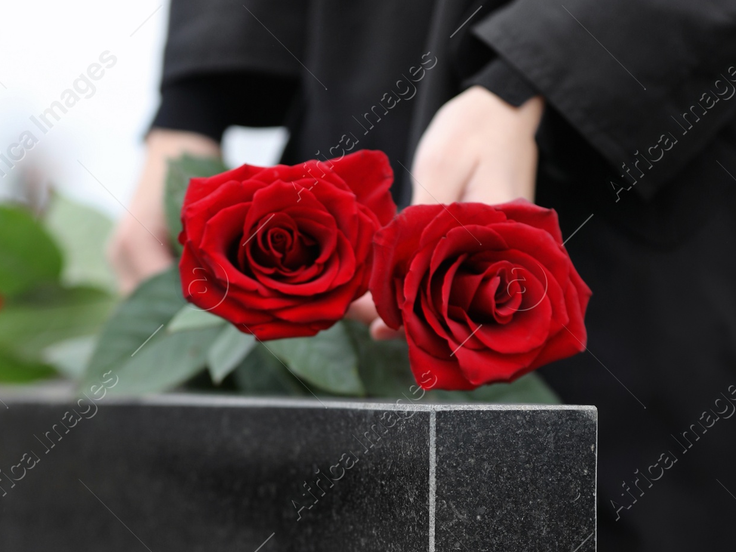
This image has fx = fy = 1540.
- depth to the red rose near [480, 292]: 0.479 m
- distance from camera to the point at [735, 406]: 0.595 m
- the point at [355, 517] distance from viewpoint: 0.503 m
- lens-to-point at [394, 523] distance: 0.481 m
- sensor-to-point at [73, 426] distance: 0.672 m
- true distance the red rose near [480, 292] to the point at [73, 426]: 0.255 m
- the point at [394, 523] distance from the point at [355, 517]: 0.026 m
